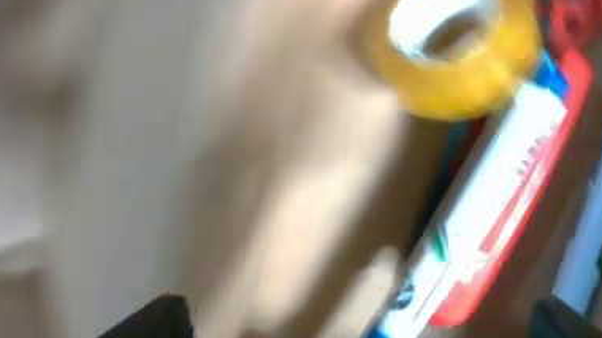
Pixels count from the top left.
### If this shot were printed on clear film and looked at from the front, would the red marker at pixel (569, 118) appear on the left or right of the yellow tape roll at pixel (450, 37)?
right

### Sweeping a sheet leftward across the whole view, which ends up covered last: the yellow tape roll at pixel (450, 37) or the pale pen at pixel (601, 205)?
the yellow tape roll

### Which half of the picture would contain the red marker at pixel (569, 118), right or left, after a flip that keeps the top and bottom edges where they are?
left

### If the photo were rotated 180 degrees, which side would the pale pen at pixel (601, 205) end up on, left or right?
left

